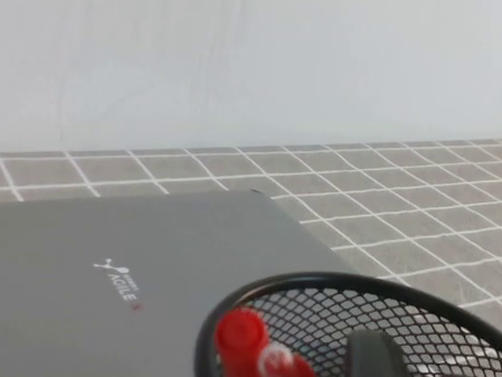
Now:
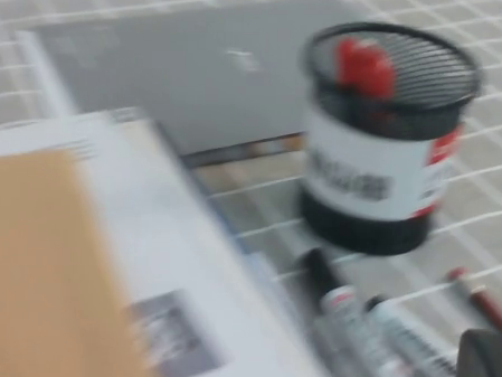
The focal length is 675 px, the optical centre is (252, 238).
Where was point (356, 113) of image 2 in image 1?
out of view
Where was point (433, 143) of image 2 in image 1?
out of view
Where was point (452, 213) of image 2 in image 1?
out of view
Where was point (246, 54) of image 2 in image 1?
[126, 272]
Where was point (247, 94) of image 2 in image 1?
[115, 345]
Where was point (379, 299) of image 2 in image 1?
out of view
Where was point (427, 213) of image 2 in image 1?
out of view
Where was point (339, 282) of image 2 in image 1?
out of view
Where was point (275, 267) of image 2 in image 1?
out of view
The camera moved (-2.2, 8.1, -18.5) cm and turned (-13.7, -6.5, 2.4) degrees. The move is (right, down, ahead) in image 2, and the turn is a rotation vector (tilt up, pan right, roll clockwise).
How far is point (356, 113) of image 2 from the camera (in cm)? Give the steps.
In image 1: out of view, so can't triangulate
Depth by eye ≈ 32.3 cm
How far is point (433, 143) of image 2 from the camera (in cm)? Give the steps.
In image 1: out of view, so can't triangulate
Depth by eye ≈ 33.2 cm
